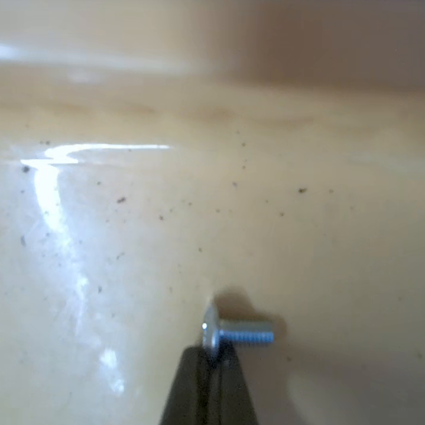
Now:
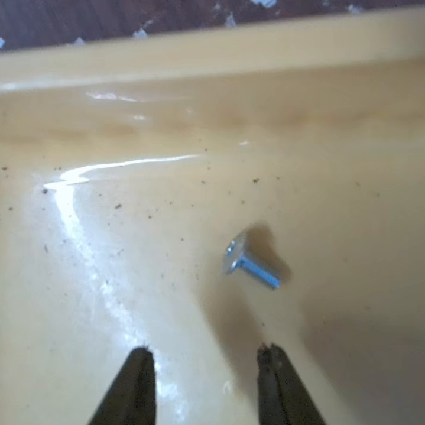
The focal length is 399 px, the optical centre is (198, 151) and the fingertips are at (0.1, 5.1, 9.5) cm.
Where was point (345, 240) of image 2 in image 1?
[404, 276]
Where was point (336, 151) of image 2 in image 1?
[411, 169]
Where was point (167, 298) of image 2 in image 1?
[175, 317]
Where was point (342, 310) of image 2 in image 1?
[385, 353]
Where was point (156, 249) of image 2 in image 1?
[166, 258]
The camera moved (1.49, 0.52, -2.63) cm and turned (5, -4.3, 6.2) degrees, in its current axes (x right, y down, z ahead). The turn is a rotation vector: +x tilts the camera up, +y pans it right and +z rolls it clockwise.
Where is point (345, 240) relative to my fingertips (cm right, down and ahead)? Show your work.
Match in image 1: (404, 276)
Lens distortion: small
Without the rotation = (404, 276) rotated by (-5, 4.3, -6.2) degrees = (466, 295)
Shift in x = 466 − 345 = 121 px
Pixels from centre = 466 − 198 = 268 px
Depth = (focal length × move right − pixels from centre × move ahead) ÷ shift = (399 × 1.49 − 268 × (-2.63)) ÷ 121 = (594.51 − (-704.84)) ÷ 121 = 1299.35 ÷ 121 = 10.7 cm
Right of the camera ≈ 3.9 cm
Down from the camera ≈ 2.2 cm
From the fingertips = (right, down, depth) − fingertips = (3.9, 2.2, 10.7) − (0.1, 5.1, 9.5) = (3.8, -2.9, 1.2) cm
Between the fingers? no
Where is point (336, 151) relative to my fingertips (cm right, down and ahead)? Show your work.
Match in image 1: (411, 169)
Lens distortion: small
Without the rotation = (411, 169) rotated by (-5, 4.3, -6.2) degrees = (455, 180)
Shift in x = 455 − 336 = 119 px
Pixels from centre = 455 − 198 = 257 px
Depth = (focal length × move right − pixels from centre × move ahead) ÷ shift = (399 × 1.49 − 257 × (-2.63)) ÷ 119 = (594.51 − (-675.91)) ÷ 119 = 1270.42 ÷ 119 = 10.7 cm
Right of the camera = (x − centre x) × depth ÷ focal length = (336 − 198) × 10.7 ÷ 399 = 3.7 cm
Down from the camera = (y − centre y) × depth ÷ focal length = (151 − 151) × 10.7 ÷ 399 = 0.0 cm
From the fingertips = (right, down, depth) − fingertips = (3.7, 0.0, 10.7) − (0.1, 5.1, 9.5) = (3.6, -5.1, 1.2) cm
Between the fingers? no
